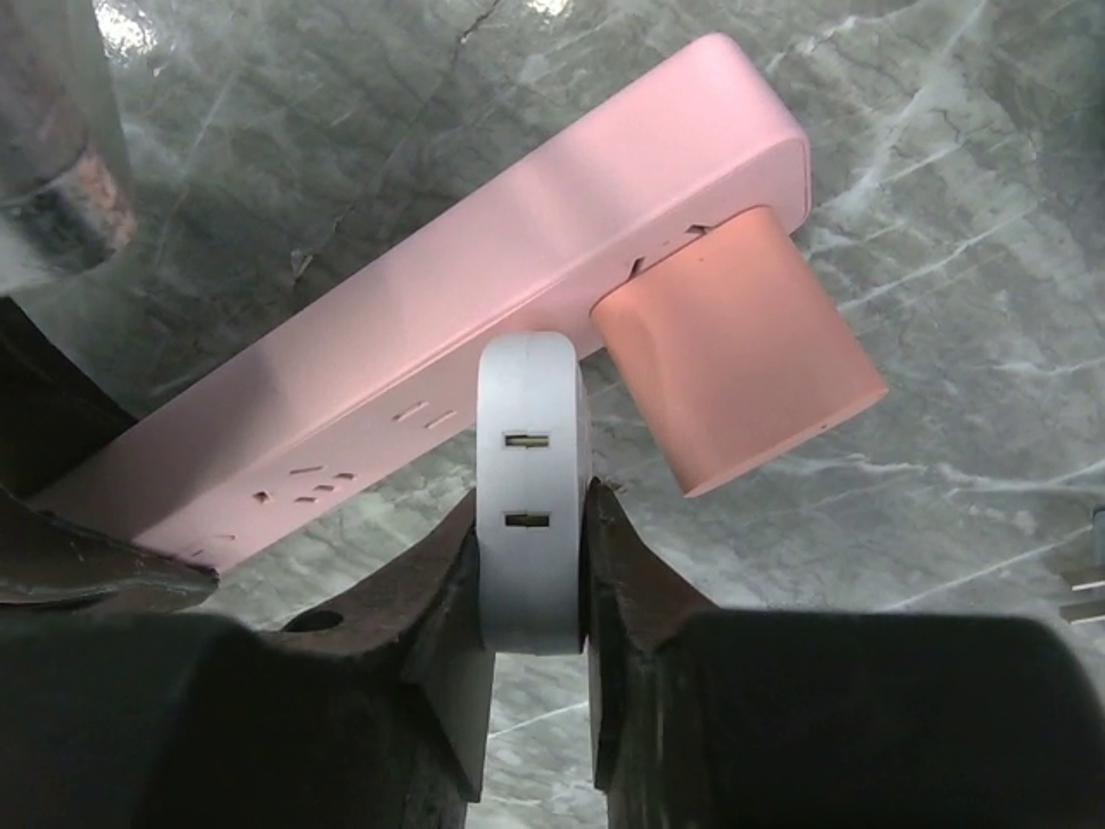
Question: Scanning the image like a line of English text, which would you come to first, the salmon-pink block plug near (734, 372) or the long pink power strip?
Answer: the long pink power strip

Question: If this photo were printed on thin paper and viewed through the back against a light, would the long pink power strip appear to the left or right of the salmon-pink block plug near (734, 372)?
Answer: right

